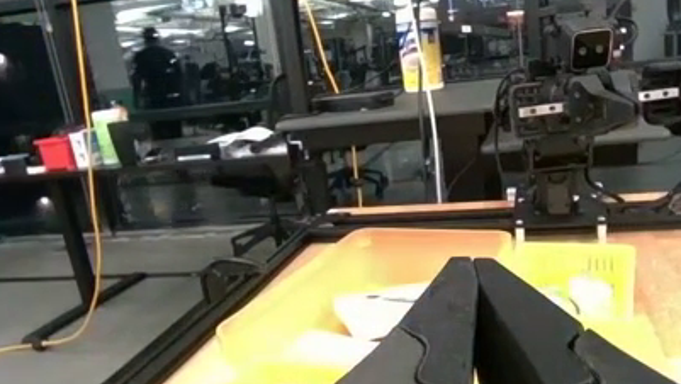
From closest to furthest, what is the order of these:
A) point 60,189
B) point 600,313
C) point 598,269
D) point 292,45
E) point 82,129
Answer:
point 600,313 → point 598,269 → point 292,45 → point 82,129 → point 60,189

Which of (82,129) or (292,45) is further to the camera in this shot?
(82,129)

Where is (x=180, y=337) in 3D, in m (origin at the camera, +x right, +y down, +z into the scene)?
(-0.156, 0.144, 0.576)

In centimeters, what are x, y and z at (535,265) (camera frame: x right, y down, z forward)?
(19.7, 7.5, 53.4)

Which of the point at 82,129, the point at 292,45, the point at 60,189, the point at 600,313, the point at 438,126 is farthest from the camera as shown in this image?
the point at 60,189

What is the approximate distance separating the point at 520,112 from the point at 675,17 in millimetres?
3238

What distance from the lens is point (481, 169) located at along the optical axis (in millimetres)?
1095

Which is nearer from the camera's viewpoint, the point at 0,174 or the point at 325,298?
the point at 325,298

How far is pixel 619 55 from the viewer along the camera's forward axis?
0.549 metres

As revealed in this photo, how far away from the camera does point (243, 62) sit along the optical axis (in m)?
3.775

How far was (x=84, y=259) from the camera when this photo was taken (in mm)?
3020

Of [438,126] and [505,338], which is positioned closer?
[505,338]

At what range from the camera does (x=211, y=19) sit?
12.394 feet

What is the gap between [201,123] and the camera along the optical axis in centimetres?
381.7

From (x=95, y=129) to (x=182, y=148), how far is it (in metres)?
0.359

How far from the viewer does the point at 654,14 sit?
10.064 ft

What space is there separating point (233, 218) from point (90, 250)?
869mm

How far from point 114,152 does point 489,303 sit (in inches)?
99.14

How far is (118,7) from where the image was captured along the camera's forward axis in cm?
391.7

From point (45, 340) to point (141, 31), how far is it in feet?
6.892

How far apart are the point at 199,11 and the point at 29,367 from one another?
2.343 metres

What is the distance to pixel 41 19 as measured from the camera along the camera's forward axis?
392.9 cm

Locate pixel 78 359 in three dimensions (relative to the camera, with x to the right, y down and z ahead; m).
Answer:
(-1.102, 0.716, 2.533)
